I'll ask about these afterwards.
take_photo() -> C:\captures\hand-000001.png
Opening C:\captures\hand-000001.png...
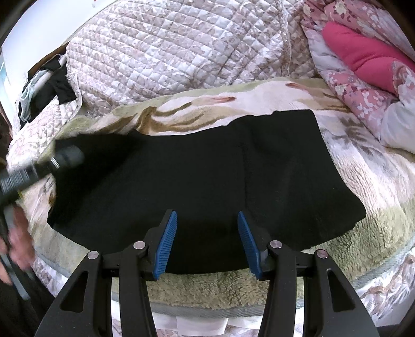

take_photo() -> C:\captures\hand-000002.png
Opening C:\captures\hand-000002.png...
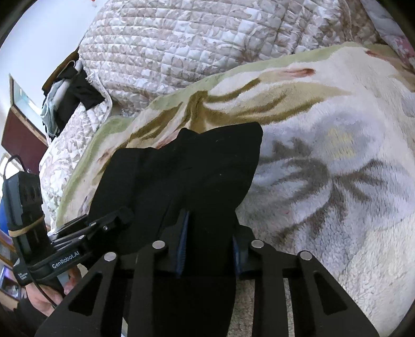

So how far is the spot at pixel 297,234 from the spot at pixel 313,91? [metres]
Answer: approx. 0.157 metres
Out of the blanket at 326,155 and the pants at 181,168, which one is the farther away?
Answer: the pants
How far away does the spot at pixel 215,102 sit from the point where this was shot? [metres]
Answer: approx. 0.263 metres
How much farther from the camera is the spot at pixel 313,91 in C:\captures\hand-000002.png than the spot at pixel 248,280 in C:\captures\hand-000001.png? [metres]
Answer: 0.039 metres
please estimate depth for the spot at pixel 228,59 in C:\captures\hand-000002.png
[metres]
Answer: approx. 0.314 metres
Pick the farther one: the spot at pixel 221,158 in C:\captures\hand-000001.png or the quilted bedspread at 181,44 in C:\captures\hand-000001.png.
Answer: the quilted bedspread at 181,44 in C:\captures\hand-000001.png
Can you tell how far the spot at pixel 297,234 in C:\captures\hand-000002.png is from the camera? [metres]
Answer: approx. 0.092 metres
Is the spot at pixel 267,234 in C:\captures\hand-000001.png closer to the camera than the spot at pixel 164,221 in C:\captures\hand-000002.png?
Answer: yes
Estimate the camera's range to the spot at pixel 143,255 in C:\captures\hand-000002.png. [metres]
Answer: approx. 0.068 metres
